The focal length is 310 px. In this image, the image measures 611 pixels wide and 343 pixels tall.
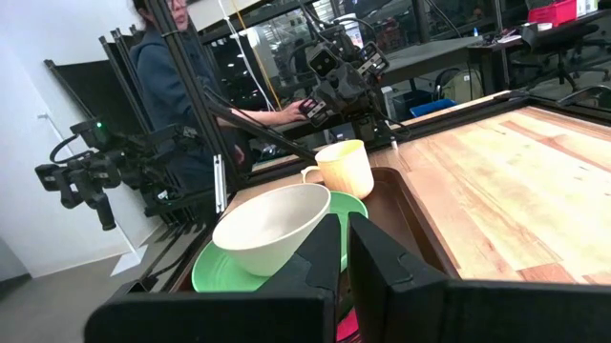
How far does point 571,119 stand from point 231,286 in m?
0.657

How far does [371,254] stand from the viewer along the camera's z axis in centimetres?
7.2

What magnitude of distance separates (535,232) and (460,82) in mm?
3317

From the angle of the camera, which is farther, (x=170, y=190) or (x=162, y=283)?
(x=170, y=190)

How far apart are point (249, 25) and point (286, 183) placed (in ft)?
10.660

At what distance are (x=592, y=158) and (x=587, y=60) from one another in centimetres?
418.7

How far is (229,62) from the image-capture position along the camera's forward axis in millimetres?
3505

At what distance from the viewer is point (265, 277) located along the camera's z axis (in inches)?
15.53

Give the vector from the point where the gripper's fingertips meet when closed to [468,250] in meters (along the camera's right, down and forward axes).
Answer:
(0.164, 0.068, 0.233)

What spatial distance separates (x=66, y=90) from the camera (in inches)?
96.22

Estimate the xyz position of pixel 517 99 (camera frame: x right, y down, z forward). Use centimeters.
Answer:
(48.4, -17.1, 72.0)

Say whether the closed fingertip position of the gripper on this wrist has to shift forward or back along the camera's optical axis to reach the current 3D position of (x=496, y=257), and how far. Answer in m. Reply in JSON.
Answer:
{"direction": "forward", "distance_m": 0.209}

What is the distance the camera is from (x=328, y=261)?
0.069 metres

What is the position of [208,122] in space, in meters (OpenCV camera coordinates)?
(-0.251, -0.121, 0.752)

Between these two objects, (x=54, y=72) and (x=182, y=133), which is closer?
(x=182, y=133)

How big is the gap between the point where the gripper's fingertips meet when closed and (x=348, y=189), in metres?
0.402

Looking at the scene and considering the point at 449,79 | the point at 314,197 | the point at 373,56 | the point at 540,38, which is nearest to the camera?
the point at 314,197

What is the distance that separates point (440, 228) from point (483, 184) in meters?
0.127

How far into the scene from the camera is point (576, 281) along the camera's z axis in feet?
0.871

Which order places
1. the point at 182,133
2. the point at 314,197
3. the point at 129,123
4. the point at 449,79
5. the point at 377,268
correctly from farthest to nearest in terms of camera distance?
the point at 449,79 > the point at 129,123 > the point at 182,133 > the point at 314,197 > the point at 377,268

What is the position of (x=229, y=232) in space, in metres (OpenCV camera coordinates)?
(-0.115, 0.084, 0.432)

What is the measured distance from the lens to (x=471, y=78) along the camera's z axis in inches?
121.13

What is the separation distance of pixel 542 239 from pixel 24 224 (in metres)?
3.822

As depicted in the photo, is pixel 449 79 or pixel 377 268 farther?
pixel 449 79

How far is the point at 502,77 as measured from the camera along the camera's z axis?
3450mm

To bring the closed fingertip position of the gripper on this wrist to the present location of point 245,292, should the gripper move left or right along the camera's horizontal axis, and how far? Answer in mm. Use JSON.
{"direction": "left", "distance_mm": 18}

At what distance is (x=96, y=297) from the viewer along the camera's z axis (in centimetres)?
238.0
